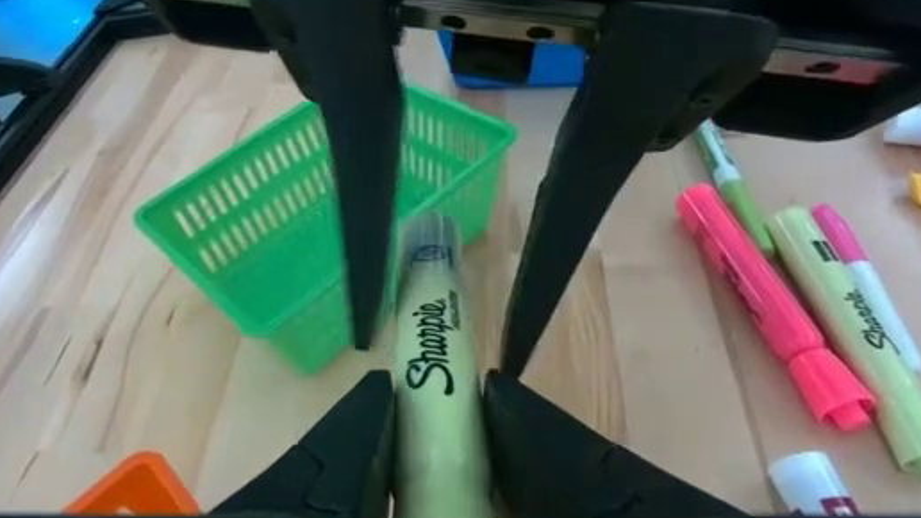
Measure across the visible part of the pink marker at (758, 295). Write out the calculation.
Real span ≈ 12.2 cm
Edges: (682, 195), (860, 428)
Span in the image = √((860 − 682)² + (428 − 195)²) = 293 px
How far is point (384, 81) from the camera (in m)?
0.114
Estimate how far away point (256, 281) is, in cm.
30.9
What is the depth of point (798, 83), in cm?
13.5
